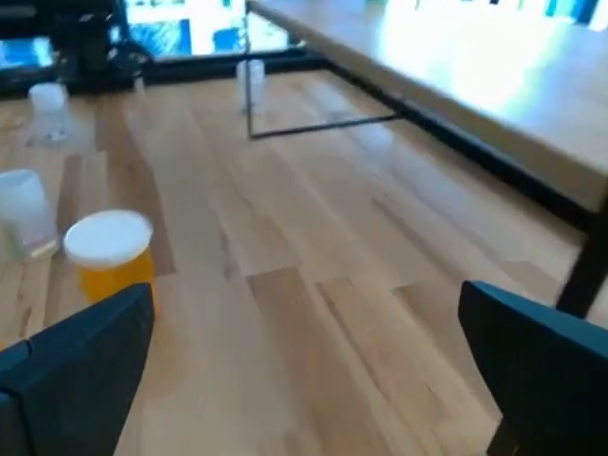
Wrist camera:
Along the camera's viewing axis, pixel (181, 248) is 33 centimeters out.
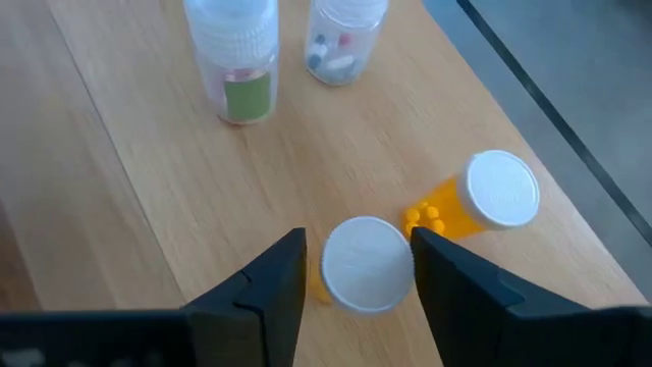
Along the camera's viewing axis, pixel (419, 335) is 14 centimeters out.
